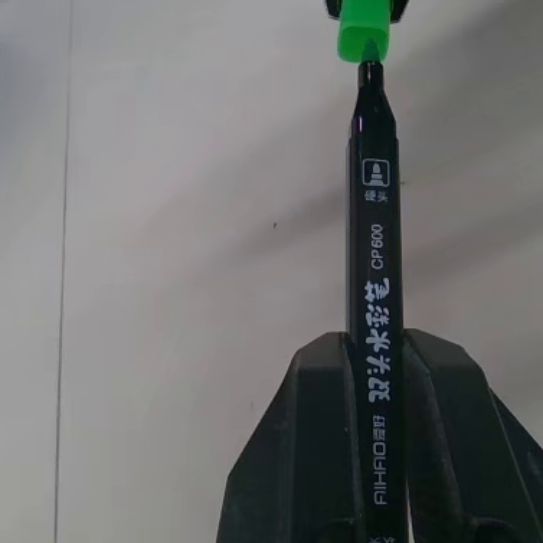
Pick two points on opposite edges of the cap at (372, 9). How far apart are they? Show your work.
Real size: about 1.0 cm
Edge pixels: (341, 8), (391, 11)
Size in pixels = sqrt((391 - 341)^2 + (11 - 8)^2) = 50 px
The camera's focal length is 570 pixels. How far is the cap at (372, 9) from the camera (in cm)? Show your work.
Distance = focal length * real size / size in pixels = 570 * 1.0 / 50 = 11.4 cm
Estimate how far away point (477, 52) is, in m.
0.200
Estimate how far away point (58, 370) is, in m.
0.270
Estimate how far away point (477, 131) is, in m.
0.189
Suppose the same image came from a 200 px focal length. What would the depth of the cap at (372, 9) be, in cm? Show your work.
Distance = focal length * real size / size in pixels = 200 * 1.0 / 50 = 4.0 cm
